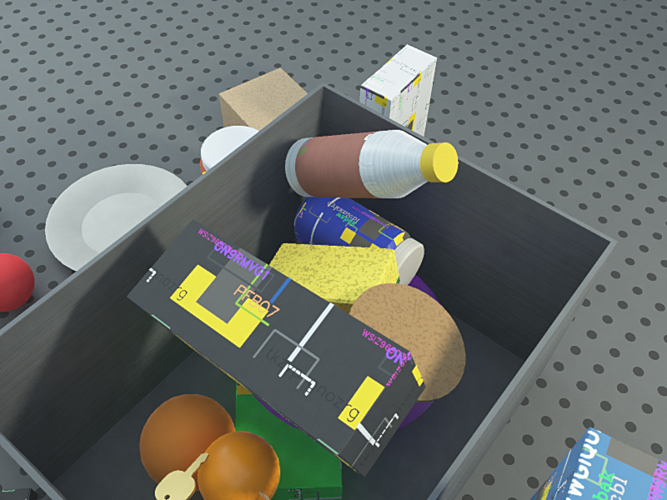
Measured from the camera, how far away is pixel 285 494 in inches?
22.17

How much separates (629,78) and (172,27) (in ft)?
2.318

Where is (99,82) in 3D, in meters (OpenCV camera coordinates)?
(-0.341, -0.245, 0.966)

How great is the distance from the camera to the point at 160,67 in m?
0.987

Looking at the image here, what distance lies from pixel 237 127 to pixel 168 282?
32.5 centimetres

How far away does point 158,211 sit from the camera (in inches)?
20.87

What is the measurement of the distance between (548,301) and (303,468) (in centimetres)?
26.7

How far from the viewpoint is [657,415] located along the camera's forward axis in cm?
66.5

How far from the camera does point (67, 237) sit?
77.7 centimetres

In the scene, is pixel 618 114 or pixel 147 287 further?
pixel 618 114

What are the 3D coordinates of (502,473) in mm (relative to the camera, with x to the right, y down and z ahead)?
(160, 212, 627)

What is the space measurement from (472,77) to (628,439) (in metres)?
0.562

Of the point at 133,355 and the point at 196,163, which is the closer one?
the point at 133,355

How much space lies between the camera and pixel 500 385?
2.228ft

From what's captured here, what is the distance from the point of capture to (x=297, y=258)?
0.593 m

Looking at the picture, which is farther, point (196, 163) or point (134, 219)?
point (196, 163)

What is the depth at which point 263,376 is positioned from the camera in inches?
16.65
